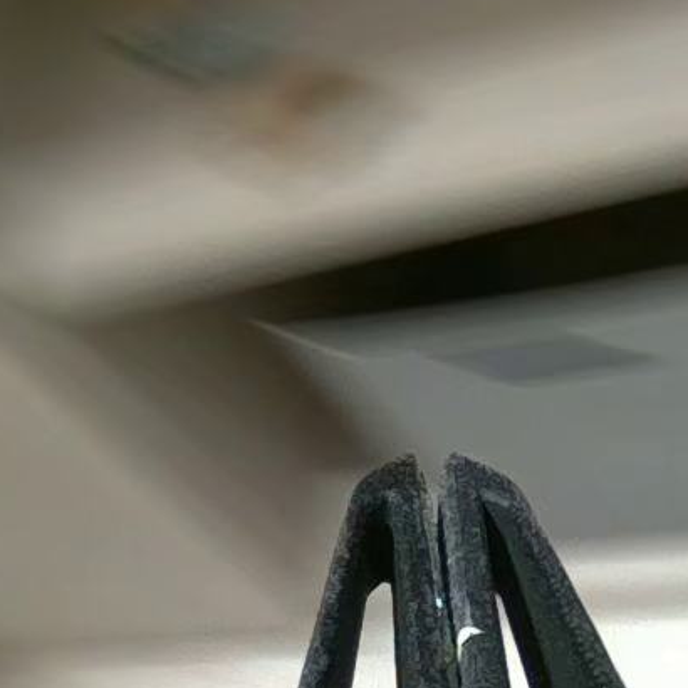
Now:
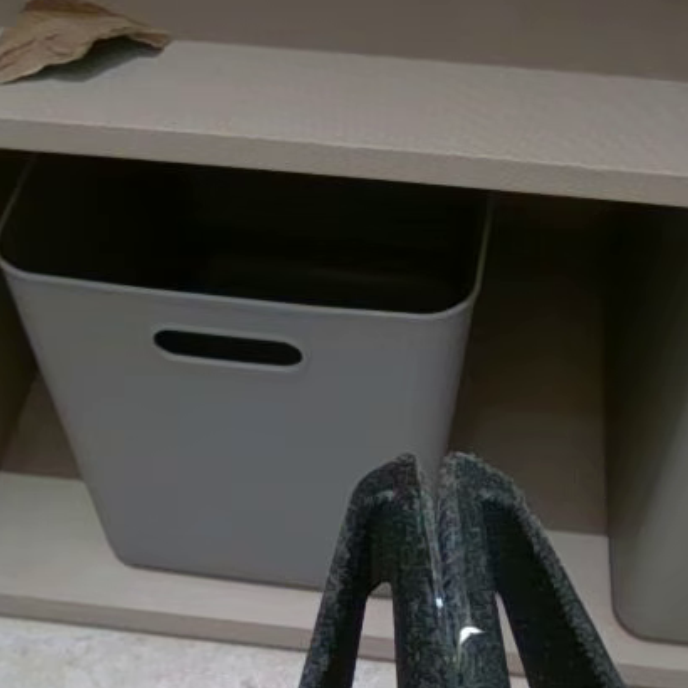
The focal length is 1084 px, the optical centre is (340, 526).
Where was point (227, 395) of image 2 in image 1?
[532, 400]
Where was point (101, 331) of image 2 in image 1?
[391, 375]
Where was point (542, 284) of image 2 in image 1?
out of view
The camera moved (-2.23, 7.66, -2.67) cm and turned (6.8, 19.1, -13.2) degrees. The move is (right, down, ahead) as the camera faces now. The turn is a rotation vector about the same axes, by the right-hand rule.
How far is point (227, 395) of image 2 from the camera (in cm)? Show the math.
Match in image 1: (532, 400)
Lens distortion: small
Without the rotation = (532, 400) rotated by (-6.8, -19.1, 13.2) degrees = (179, 535)
Shift in y = 535 − 395 = 140 px
Pixels from centre = 535 − 526 = 9 px
Depth = (focal length × move down − pixels from centre × move ahead) / shift = (1084 × 7.66 − 9 × (-2.67)) / 140 = (8303.44 − (-24.03)) / 140 = 8327.47 / 140 = 59.5 cm
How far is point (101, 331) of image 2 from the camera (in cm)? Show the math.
Match in image 1: (391, 375)
Lens distortion: small
Without the rotation = (391, 375) rotated by (-6.8, -19.1, 13.2) degrees = (45, 475)
Shift in y = 475 − 331 = 144 px
Pixels from centre = 475 − 526 = -51 px
Depth = (focal length × move down − pixels from centre × move ahead) / shift = (1084 × 7.66 − (-51) × (-2.67)) / 144 = (8303.44 − 136.17) / 144 = 8167.27 / 144 = 56.7 cm
